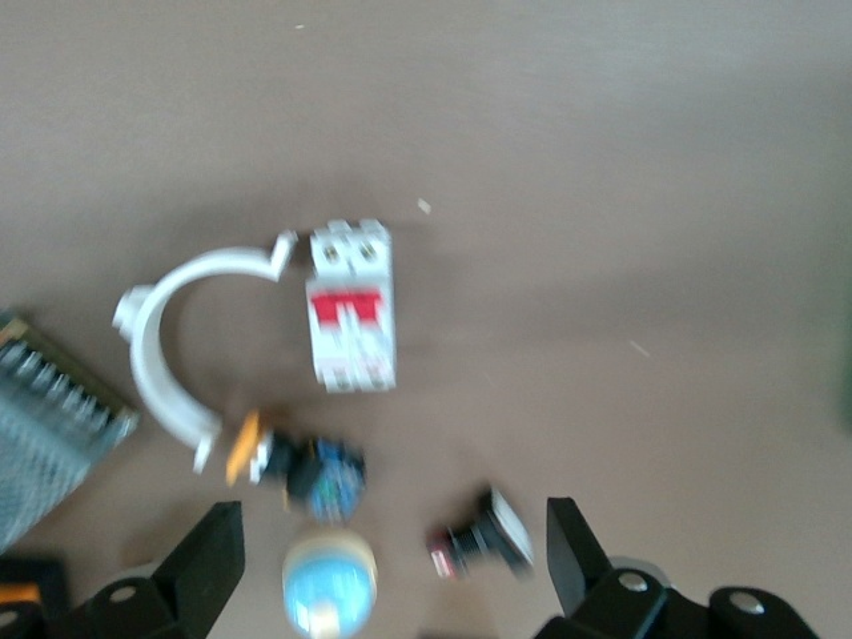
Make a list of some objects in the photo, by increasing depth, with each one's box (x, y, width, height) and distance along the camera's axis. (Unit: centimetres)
- white circuit breaker: [306, 220, 89, 173], 23.3 cm
- white plastic clamp: [113, 232, 184, 241], 28.1 cm

